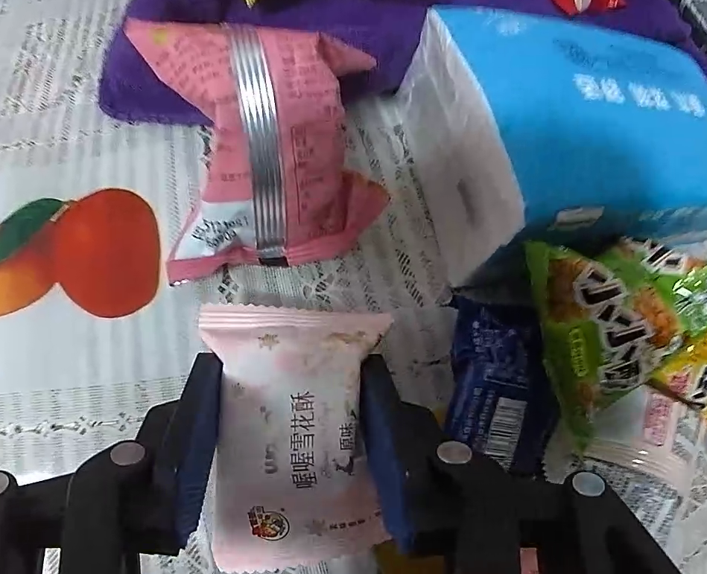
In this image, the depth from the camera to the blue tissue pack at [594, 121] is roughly 0.122 metres.
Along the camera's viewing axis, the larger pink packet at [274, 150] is 0.115 metres out.
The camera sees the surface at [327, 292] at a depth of 0.152 metres.
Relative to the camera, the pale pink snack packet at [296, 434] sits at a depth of 0.107 metres.
